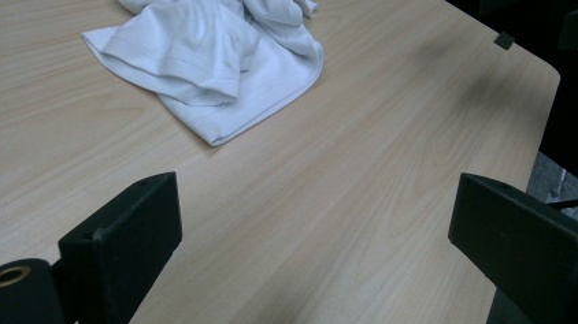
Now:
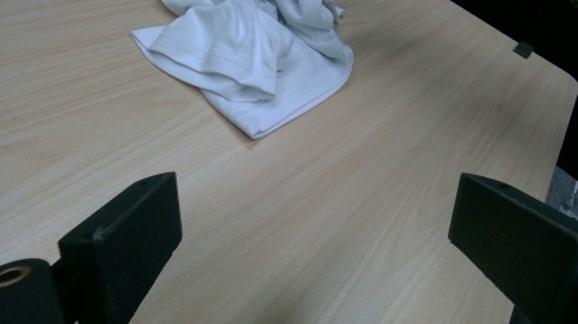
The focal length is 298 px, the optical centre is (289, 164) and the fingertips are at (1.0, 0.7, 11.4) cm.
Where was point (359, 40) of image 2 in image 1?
[334, 34]
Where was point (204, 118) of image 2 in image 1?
[161, 125]
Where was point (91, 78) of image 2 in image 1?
[34, 85]
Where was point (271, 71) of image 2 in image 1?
[234, 72]
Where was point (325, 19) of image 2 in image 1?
[293, 15]
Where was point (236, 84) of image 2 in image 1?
[195, 87]
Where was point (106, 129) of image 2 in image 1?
[49, 141]
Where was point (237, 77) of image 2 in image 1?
[196, 80]
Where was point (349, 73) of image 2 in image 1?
[320, 71]
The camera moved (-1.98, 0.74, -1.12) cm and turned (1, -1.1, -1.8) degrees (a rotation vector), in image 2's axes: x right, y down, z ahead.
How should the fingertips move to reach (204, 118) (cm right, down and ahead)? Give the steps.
In image 1: (161, 125)
Lens distortion: small
Without the rotation = (161, 125) rotated by (-1, 1.1, 1.8) degrees = (169, 127)
Parallax in x = 169 − 204 = -35 px
Pixels from centre = 169 − 289 = -120 px
Depth = (focal length × move right − pixels from centre × move ahead) / parallax = (298 × (-1.98) − (-120) × (-1.12)) / (-35) = (-590.04 − 134.4) / (-35) = -724.44 / (-35) = 20.7 cm
Right of the camera = (x − centre x) × depth / focal length = (204 − 289) × 20.7 / 298 = -5.9 cm
Down from the camera = (y − centre y) × depth / focal length = (118 − 164) × 20.7 / 298 = -3.2 cm
Offset = (right, down, depth) − fingertips = (-5.9, -3.2, 20.7) − (1.0, 0.7, 11.4) = (-6.9, -3.9, 9.3) cm
If I closed now, would that point be between the fingertips? no
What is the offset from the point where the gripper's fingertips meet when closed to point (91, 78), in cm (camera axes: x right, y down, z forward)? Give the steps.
In image 1: (34, 85)
Lens distortion: small
Without the rotation = (34, 85) rotated by (-1, 1.1, 1.8) degrees = (47, 84)
Parallax in x = 47 − 91 = -44 px
Pixels from centre = 47 − 289 = -242 px
Depth = (focal length × move right − pixels from centre × move ahead) / parallax = (298 × (-1.98) − (-242) × (-1.12)) / (-44) = (-590.04 − 271.04) / (-44) = -861.08 / (-44) = 19.6 cm
Right of the camera ≈ -13.2 cm
Down from the camera ≈ -5.7 cm
Offset = (right, down, depth) − fingertips = (-13.2, -5.7, 19.6) − (1.0, 0.7, 11.4) = (-14.2, -6.4, 8.2) cm
If I closed now, would that point be between the fingertips? no
